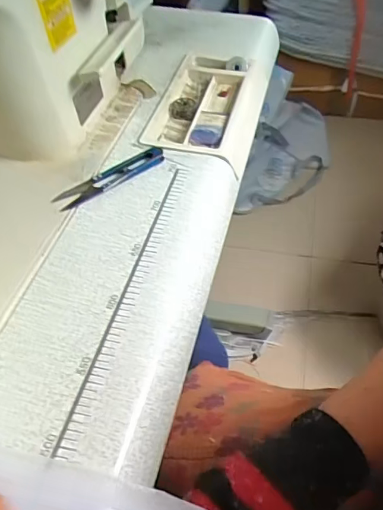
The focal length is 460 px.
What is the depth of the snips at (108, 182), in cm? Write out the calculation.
Opposite edges: (53, 202), (160, 147)
Actual size ~ 10.4 cm
Size in the image = sqrt((160 - 53)**2 + (202 - 147)**2) = 120 px
Depth = focal length * actual size / size in the image = 460 * 10.4 / 120 = 39.9 cm
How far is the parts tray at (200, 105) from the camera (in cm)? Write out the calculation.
Opposite edges: (139, 142), (245, 62)
Actual size ~ 14.1 cm
Size in the image = sqrt((245 - 139)**2 + (142 - 62)**2) = 133 px
Depth = focal length * actual size / size in the image = 460 * 14.1 / 133 = 48.8 cm
